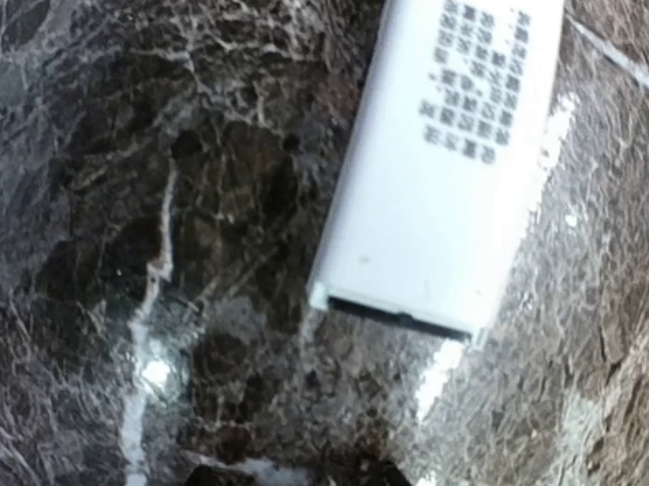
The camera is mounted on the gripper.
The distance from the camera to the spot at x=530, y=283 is 0.10 m.
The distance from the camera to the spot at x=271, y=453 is 0.09 m.
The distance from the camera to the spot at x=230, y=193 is 0.09 m.
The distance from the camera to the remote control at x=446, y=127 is 0.07 m.
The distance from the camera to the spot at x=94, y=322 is 0.09 m.
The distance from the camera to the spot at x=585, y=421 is 0.10 m.
